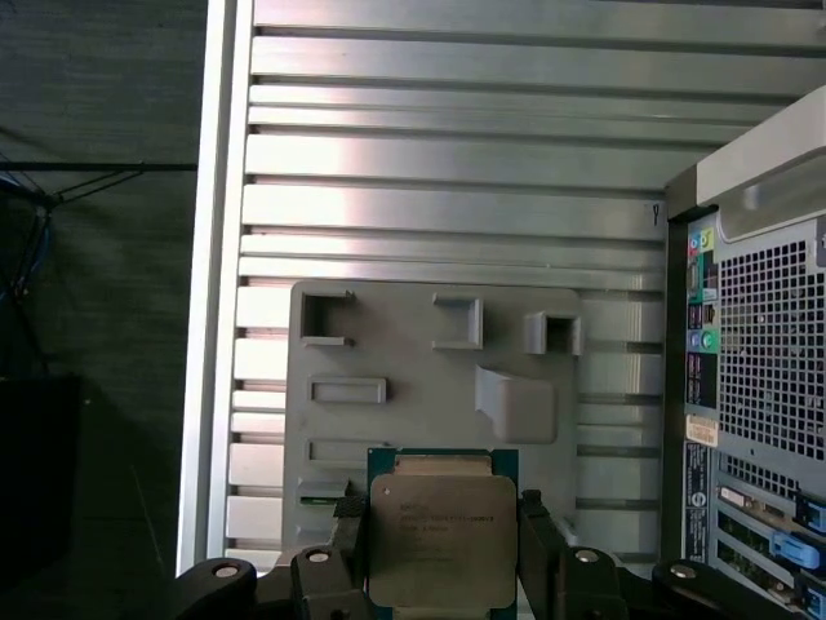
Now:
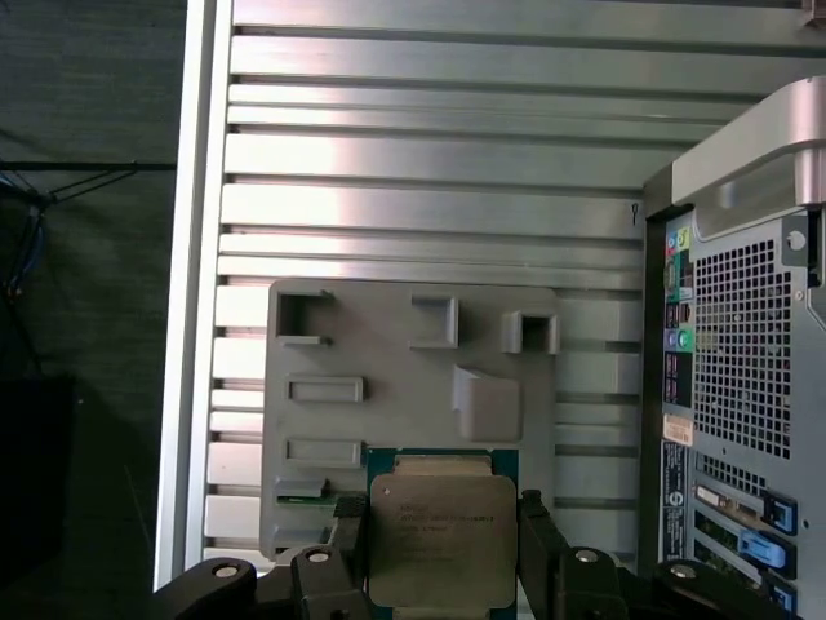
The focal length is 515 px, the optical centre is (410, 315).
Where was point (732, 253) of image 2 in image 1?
[760, 254]
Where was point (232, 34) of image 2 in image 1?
[253, 34]
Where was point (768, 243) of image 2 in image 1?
[800, 244]
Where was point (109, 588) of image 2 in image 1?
[116, 588]
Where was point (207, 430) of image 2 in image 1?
[228, 431]
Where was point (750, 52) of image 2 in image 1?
[771, 52]
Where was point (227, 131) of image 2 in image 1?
[248, 131]
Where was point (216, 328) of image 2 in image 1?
[237, 329]
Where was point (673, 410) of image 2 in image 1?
[696, 410]
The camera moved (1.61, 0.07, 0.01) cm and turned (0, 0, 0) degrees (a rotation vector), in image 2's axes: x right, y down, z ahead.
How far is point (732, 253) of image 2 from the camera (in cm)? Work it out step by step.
Same point in image 1: (760, 254)
Lens distortion: small
With the camera's turn undone = (760, 254) rotated by (0, 0, 0) degrees = (760, 254)
Shift in x = 760 - 732 = 28 px
Pixels from centre = 760 - 410 = 350 px
Depth = (focal length · move right - pixels from centre · move ahead) / shift = (515 · 1.61 - 350 · 0.01) / 28 = (829.15 - 3.5) / 28 = 825.65 / 28 = 29.5 cm
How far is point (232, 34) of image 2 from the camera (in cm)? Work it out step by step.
Same point in image 1: (253, 34)
Lens distortion: small
With the camera's turn undone = (253, 34) rotated by (0, 0, 0) degrees = (253, 34)
Shift in x = 253 - 232 = 21 px
Pixels from centre = 253 - 410 = -157 px
Depth = (focal length · move right - pixels from centre · move ahead) / shift = (515 · 1.61 - (-157) · 0.01) / 21 = (829.15 - (-1.57)) / 21 = 830.72 / 21 = 39.6 cm
